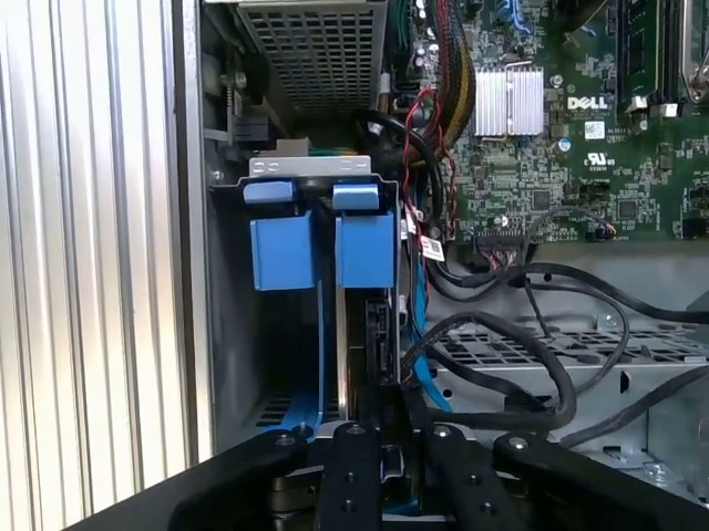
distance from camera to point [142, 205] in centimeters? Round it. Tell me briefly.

31 centimeters from the camera.

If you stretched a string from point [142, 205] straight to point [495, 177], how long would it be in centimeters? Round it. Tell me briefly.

Roughly 25 centimeters.

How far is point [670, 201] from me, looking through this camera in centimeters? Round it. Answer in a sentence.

The depth is 29 centimeters.

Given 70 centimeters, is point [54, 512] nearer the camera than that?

yes

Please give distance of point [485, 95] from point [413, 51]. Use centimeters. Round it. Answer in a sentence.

The distance is about 5 centimeters.

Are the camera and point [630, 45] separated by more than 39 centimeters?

no

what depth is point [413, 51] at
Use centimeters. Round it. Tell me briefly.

28 centimeters, roughly.

